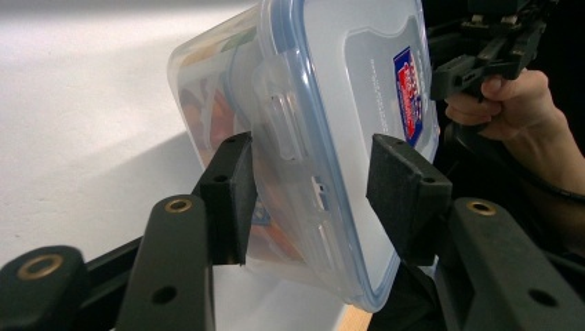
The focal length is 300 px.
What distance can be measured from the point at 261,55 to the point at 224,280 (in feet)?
0.338

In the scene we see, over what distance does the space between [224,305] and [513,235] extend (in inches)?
4.65

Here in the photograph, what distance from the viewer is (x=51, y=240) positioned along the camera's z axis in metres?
0.110

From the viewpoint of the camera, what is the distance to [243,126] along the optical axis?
12.5 cm

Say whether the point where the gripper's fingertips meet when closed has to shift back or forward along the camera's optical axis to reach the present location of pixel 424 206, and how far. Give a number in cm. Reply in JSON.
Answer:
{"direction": "back", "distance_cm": 3.4}

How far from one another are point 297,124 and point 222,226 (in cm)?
4.2

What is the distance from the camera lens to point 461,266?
0.224 ft

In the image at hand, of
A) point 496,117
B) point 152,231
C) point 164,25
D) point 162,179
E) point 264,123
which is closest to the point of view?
point 152,231

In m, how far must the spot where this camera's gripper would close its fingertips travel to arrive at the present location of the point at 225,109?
0.050

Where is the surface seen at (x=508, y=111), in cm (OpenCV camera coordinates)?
(20.1, -5.1, 27.6)

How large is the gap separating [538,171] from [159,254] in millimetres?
408

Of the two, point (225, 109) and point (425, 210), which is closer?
point (425, 210)

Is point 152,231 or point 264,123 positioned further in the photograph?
point 264,123

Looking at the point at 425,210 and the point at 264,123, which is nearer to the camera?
the point at 425,210

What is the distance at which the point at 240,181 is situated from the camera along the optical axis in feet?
0.297

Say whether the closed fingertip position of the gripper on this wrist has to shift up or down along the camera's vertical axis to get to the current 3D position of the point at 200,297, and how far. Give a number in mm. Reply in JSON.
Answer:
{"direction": "down", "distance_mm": 21}

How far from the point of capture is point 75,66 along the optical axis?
0.487 feet

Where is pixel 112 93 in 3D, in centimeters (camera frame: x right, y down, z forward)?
(-9.3, -3.8, 15.4)

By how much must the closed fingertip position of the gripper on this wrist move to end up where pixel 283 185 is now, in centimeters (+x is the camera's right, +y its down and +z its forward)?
(-1.4, 0.6, 0.9)

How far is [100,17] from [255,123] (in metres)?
0.132

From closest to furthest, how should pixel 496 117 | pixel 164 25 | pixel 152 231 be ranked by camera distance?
1. pixel 152 231
2. pixel 164 25
3. pixel 496 117

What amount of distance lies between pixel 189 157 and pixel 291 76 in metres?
0.091

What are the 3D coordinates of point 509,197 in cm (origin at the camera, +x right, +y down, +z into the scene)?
(28.7, 4.2, 39.3)

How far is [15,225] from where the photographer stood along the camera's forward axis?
10.6 centimetres

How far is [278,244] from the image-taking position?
0.148 metres

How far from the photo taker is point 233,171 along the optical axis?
0.286 feet

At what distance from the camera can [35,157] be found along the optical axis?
119mm
